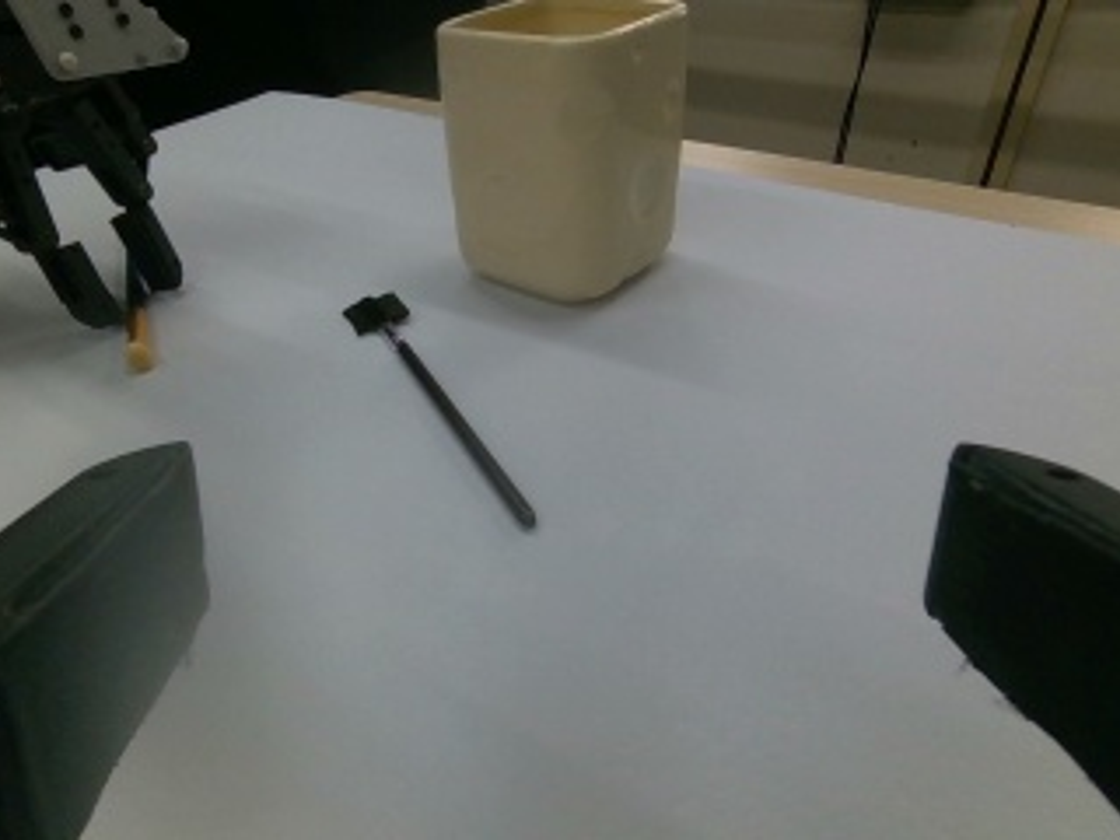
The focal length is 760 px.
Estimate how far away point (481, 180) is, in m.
0.321
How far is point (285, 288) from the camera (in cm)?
37.0
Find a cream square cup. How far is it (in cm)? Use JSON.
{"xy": [561, 68], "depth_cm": 27.0}
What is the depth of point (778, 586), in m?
0.207
